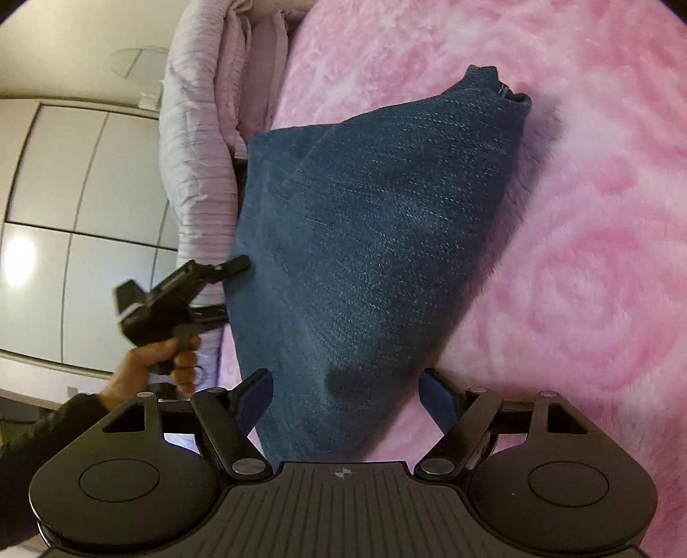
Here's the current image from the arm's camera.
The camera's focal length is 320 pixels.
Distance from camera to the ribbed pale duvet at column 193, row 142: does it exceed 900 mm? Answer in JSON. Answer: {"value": false}
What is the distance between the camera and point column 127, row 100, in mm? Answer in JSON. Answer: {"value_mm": 1393}
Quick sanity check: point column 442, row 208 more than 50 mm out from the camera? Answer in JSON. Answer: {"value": true}
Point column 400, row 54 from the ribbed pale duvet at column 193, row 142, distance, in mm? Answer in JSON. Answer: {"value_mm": 496}
